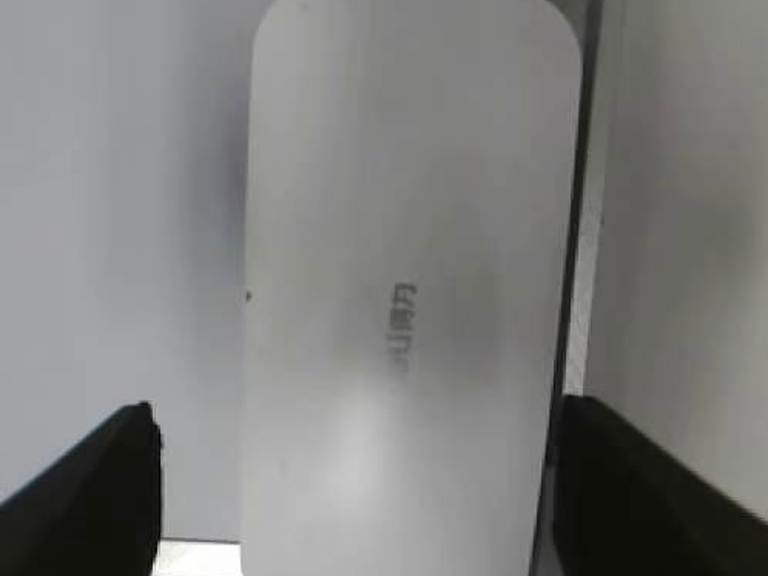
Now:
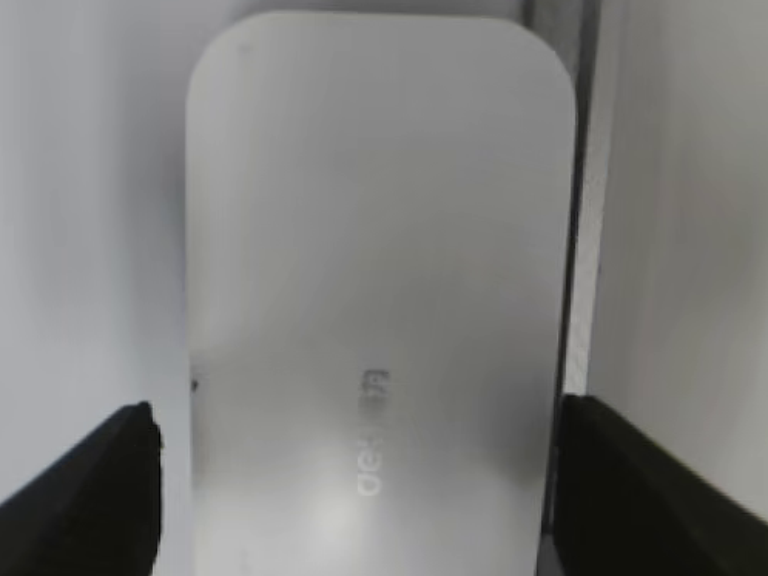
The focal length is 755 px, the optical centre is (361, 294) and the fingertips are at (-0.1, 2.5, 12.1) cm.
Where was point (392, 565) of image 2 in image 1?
[410, 481]
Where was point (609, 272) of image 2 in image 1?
[609, 257]
